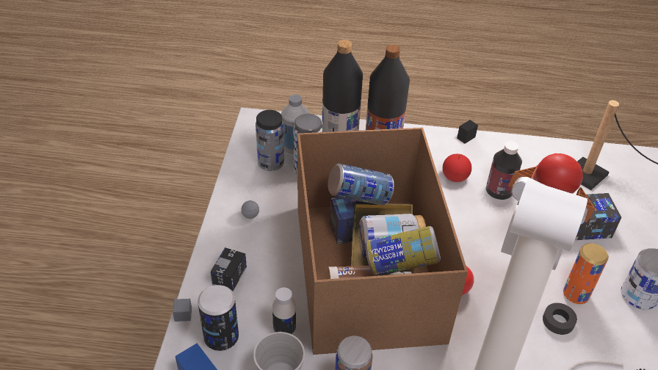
I want to know how far the can at (x=642, y=280) is from the camera. Measure in m. Answer: 1.38m
Tell me: point (x=324, y=197) or point (x=89, y=368), which is nearer the camera? Answer: point (x=324, y=197)
Point (x=230, y=154) is it farther from camera than point (x=358, y=289)? Answer: yes
